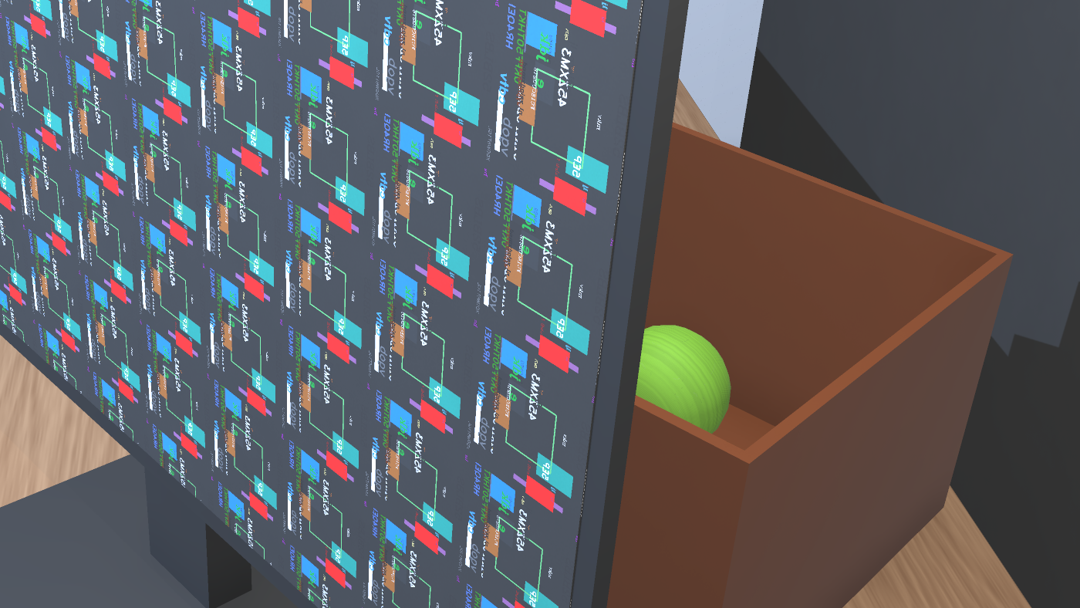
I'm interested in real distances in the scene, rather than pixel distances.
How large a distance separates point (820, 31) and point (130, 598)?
1.187 metres

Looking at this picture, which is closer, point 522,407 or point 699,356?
point 522,407

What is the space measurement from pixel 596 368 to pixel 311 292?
0.151 metres

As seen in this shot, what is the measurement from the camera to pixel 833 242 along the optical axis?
85.9cm

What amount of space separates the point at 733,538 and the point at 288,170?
0.246 meters

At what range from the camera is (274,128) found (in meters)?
0.546

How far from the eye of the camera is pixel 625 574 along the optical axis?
691mm

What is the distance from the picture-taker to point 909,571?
2.727ft

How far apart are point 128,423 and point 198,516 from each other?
0.204 ft

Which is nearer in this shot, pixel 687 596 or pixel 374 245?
pixel 374 245

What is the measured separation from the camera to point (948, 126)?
55.64 inches

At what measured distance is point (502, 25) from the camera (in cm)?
43.7

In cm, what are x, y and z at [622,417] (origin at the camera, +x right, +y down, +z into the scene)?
(2.5, 3.4, 45.7)

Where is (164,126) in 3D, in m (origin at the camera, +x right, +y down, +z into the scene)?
(-0.151, -0.072, 0.606)

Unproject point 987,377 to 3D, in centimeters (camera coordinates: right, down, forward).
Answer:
(40.2, 6.6, 135.4)

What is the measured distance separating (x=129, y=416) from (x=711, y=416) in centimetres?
31.1

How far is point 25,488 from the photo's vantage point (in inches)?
32.73

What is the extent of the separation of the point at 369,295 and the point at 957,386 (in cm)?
40.0

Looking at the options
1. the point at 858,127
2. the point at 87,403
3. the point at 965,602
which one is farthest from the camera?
the point at 858,127

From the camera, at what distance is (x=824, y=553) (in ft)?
2.431

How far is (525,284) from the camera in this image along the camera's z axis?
0.466m

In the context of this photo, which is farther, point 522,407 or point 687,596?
point 687,596

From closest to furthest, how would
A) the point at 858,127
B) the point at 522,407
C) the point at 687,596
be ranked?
the point at 522,407 → the point at 687,596 → the point at 858,127
